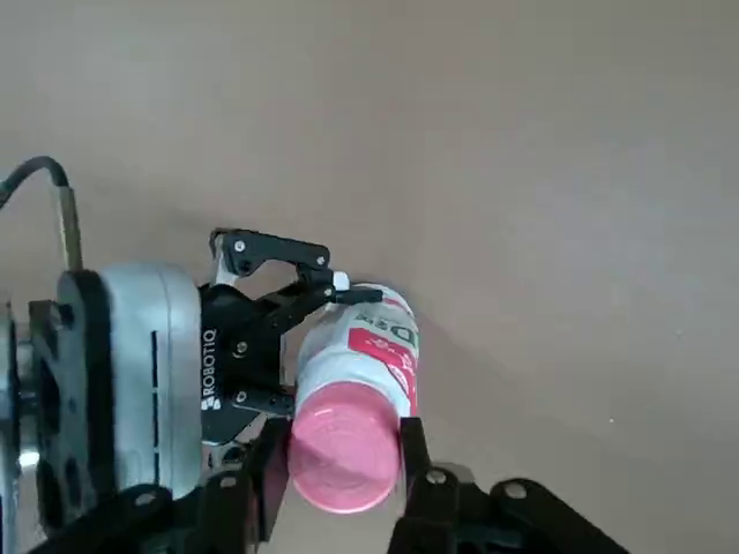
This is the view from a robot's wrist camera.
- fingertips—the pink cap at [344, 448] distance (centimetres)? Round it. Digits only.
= 1
